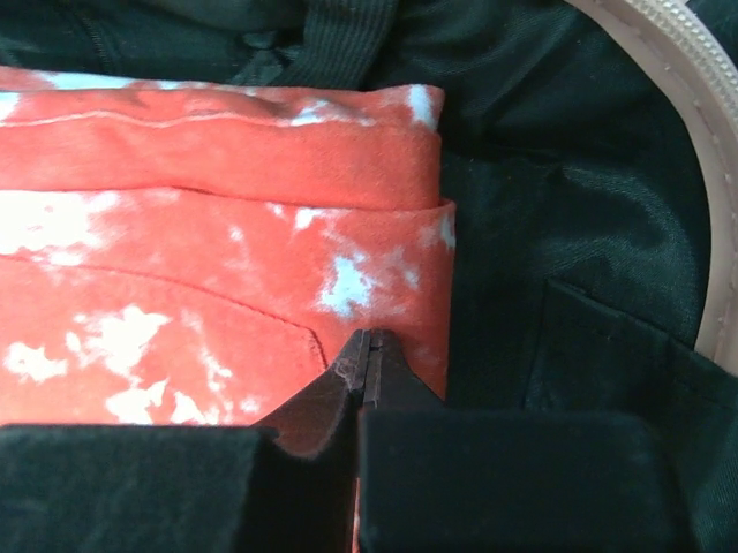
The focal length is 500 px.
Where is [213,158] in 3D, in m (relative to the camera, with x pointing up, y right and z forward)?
(0.033, -0.044, 0.144)

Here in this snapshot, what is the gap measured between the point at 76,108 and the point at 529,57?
0.128 meters

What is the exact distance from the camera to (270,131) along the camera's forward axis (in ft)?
0.444

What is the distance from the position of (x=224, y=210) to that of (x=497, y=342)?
10.9cm

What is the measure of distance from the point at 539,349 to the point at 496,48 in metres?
0.106

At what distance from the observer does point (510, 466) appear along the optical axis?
31 mm

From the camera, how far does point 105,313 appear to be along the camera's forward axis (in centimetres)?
17.1

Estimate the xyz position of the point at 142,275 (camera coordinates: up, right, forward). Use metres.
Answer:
(0.000, -0.073, 0.165)

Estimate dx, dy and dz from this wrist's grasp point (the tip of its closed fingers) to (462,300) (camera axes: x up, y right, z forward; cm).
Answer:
(1.0, 3.5, 4.0)

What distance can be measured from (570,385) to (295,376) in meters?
0.092

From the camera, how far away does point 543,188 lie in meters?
0.174

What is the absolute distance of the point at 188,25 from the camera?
0.169 m

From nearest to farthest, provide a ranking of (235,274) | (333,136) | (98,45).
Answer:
(333,136) < (235,274) < (98,45)

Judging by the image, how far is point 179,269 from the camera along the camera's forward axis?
161 millimetres

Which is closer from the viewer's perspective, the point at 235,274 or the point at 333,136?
the point at 333,136

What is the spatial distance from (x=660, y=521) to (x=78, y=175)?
0.171 m

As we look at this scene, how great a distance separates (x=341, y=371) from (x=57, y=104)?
0.120 m

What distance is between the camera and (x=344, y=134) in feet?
0.428

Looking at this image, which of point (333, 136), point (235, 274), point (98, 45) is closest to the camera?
point (333, 136)

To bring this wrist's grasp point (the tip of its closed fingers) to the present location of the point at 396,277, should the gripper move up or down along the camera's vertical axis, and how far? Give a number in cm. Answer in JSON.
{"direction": "up", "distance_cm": 1.9}

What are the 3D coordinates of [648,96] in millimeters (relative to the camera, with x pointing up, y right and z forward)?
(41, 63, 109)

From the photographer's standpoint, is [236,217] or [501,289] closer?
[236,217]

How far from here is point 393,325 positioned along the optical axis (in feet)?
0.471

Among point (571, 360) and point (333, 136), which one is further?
point (571, 360)

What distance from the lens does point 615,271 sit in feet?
0.484

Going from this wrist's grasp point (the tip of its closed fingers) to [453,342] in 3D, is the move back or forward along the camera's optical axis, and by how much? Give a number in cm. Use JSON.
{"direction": "forward", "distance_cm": 4.2}

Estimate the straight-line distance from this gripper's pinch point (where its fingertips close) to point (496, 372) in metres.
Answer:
0.066
